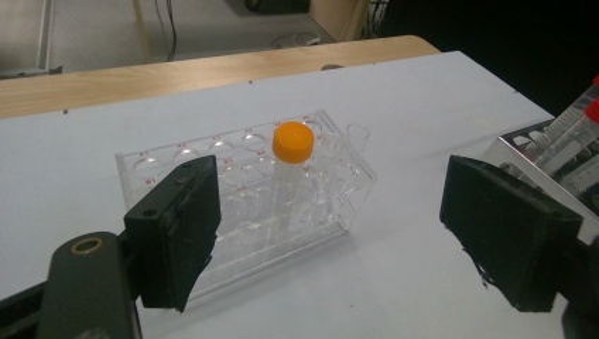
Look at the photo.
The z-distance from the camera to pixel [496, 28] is 94.8 cm.
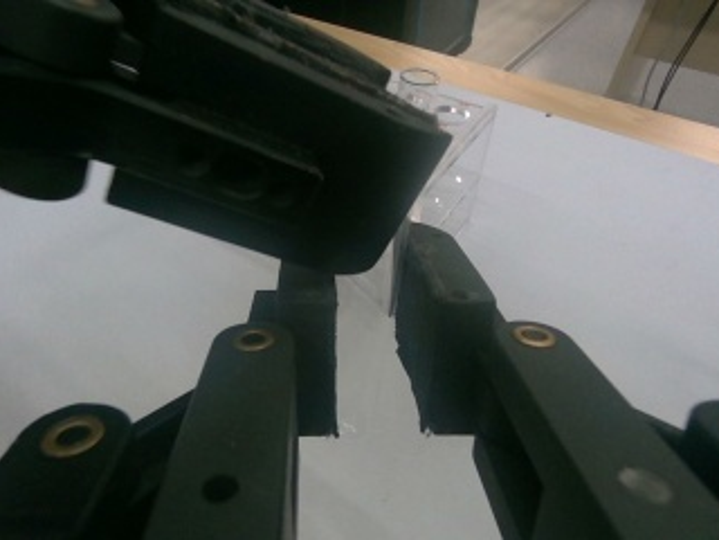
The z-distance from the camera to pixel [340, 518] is 17.5 cm.
